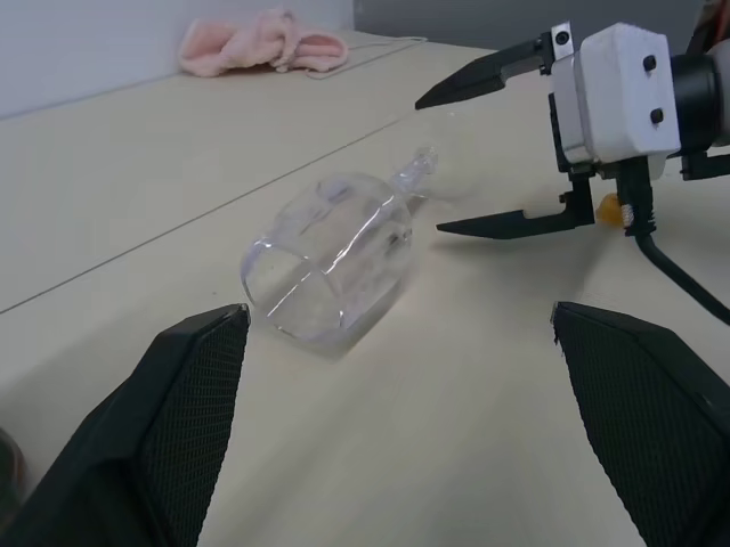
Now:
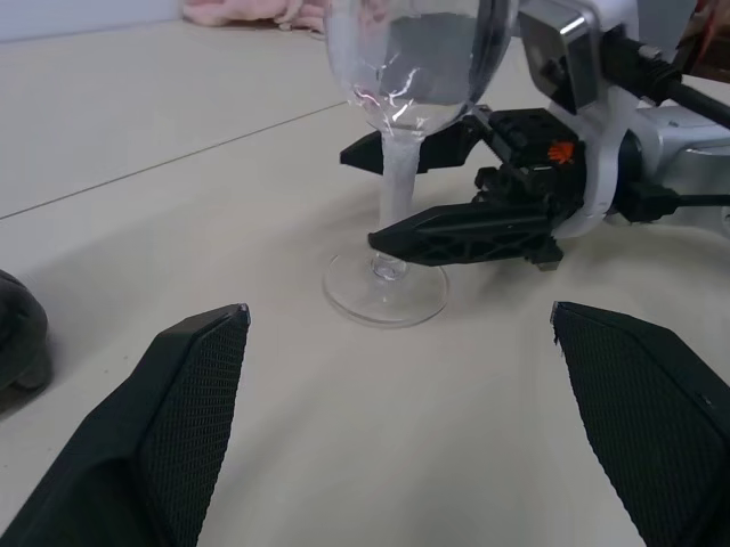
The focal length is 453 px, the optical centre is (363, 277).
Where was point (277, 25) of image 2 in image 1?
[274, 68]
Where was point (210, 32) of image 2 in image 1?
[210, 83]
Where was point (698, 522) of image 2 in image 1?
on the gripper
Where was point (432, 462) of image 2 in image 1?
out of view
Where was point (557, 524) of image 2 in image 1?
out of view
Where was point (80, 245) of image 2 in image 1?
[67, 348]
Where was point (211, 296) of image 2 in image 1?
hidden
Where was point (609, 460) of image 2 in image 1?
on the gripper
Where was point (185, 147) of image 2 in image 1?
[180, 217]
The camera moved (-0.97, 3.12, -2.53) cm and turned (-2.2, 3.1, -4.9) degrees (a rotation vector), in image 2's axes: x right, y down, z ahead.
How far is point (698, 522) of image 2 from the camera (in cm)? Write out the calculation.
In image 1: it moves with the camera, so can't triangulate
Depth ~ 6.0 cm
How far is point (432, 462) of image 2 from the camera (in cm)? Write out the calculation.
In image 1: out of view, so can't triangulate
Depth ~ 16.5 cm
